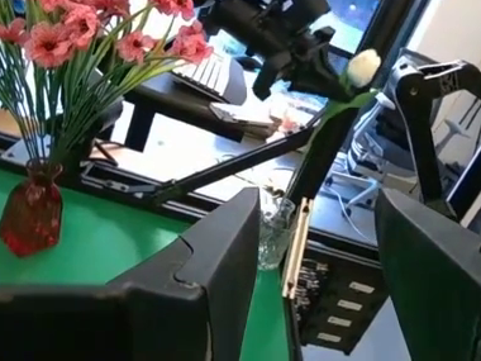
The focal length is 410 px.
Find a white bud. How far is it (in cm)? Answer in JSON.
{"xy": [362, 65], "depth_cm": 51.8}
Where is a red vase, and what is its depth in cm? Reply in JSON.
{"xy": [28, 232], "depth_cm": 47.9}
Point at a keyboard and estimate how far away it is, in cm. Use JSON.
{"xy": [205, 76], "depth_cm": 104.9}
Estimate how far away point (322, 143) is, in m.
0.616
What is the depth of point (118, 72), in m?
0.425
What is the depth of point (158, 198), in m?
0.644
